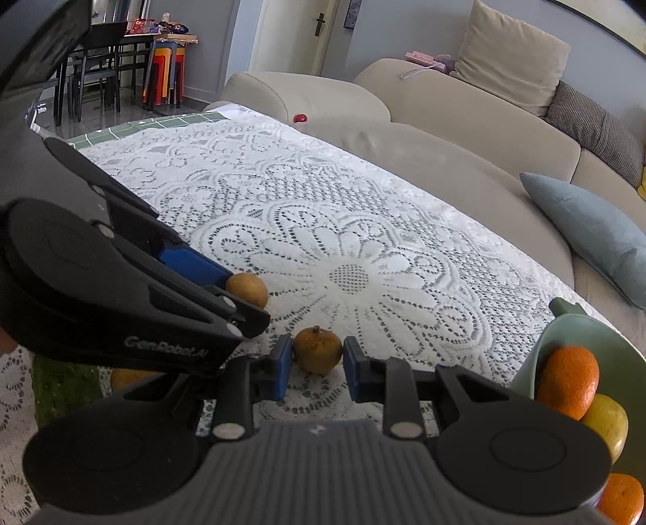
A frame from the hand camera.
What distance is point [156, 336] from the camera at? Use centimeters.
Depth: 6.9 cm.
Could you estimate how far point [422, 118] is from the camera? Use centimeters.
103.0 cm, roughly.
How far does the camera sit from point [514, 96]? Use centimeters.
It's about 84.7 cm away.
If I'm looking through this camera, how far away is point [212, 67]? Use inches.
Roughly 75.0 in.
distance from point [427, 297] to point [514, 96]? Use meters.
1.148 m or so.
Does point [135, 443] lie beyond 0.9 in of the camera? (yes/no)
yes
